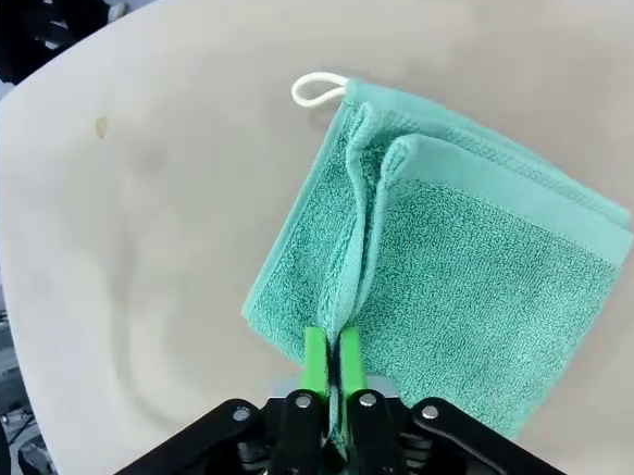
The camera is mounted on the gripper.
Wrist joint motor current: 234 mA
Does pixel <256, 58> fall at a range of less than 100 millimeters from the camera? Write 1 for yes and 0 for no.

0

Estimate depth: the mint green towel at <464, 242>. (in millimetres) Roughly is fine.

188 millimeters

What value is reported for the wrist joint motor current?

The reported wrist joint motor current is 234 mA.

please estimate depth for pixel <107, 232>
(in millimetres) Roughly is fine.

318 millimeters

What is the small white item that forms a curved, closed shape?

It is a hanging loop attached to the corner of a cloth.

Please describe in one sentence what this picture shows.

A black gripper with bright green fingertips is pinching the edge of a folded mint green towel that lies on a pale, curved-edged table.

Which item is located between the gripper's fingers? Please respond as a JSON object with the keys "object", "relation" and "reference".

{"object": "towel", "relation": "between", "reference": "gripper fingers"}

